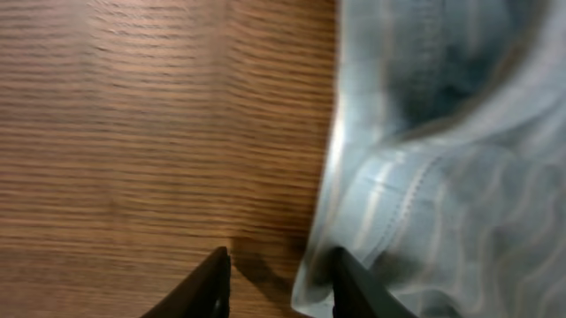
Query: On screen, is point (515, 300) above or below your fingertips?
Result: Below.
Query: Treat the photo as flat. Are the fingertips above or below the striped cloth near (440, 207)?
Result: Below.
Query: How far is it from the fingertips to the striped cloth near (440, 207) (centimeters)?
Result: About 5.3 cm.
